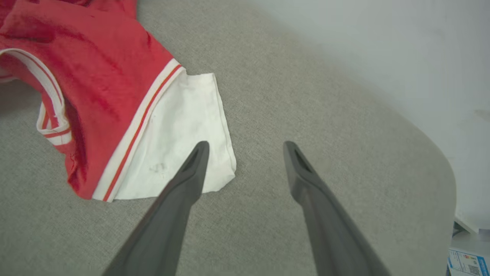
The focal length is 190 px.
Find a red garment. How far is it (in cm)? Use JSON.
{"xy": [79, 49], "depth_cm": 18.7}
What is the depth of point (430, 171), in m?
0.29
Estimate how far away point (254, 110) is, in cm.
23.7
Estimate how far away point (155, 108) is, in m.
0.19
